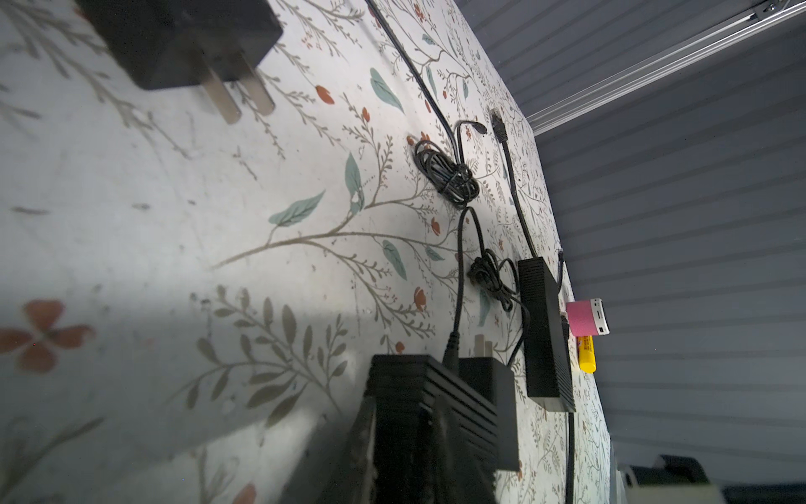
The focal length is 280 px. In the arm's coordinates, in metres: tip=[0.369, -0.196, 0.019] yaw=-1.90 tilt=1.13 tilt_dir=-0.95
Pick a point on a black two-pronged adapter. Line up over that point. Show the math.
Black two-pronged adapter: pixel (177, 43)
Spot straight below the gripper: (400, 415)
Gap right in the image ≈ -0.079 m
Gap up in the image ≈ 0.079 m
Image right, in the arm's axes = (cos(yaw), sin(yaw)) = (cos(-1.90), sin(-1.90)) = (-0.323, -0.946)
Image up, in the arm's axes = (-sin(yaw), cos(yaw)) = (0.946, -0.323)
Move = gap right * image right + gap up * image up = -0.079 * (-0.323, -0.946) + 0.079 * (0.946, -0.323) = (0.100, 0.049) m
New position = tip + move = (0.369, -0.196) + (0.100, 0.049) = (0.469, -0.147) m
Length of the move = sqrt(0.100^2 + 0.049^2) = 0.111 m
Lined up already (within 0.02 m)? 0.111 >= 0.02, so no
